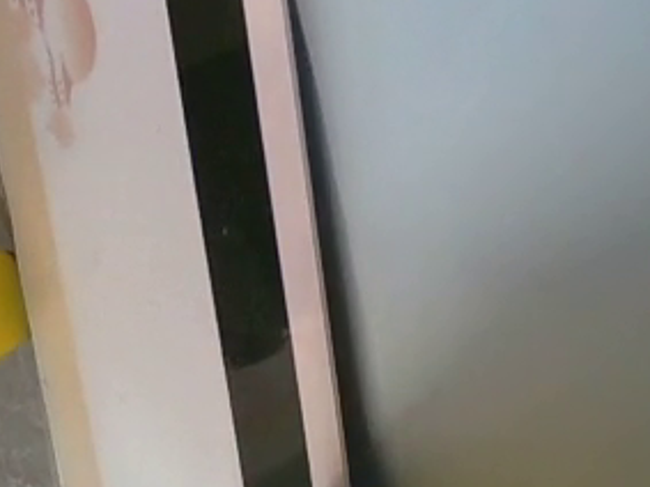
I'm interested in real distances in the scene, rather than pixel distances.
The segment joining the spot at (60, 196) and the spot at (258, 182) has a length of four centimetres.
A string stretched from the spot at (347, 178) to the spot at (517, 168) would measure two centimetres.
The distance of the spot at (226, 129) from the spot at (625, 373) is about five centimetres.
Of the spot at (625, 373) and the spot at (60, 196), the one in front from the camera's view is the spot at (625, 373).
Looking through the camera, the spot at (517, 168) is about eight centimetres away.
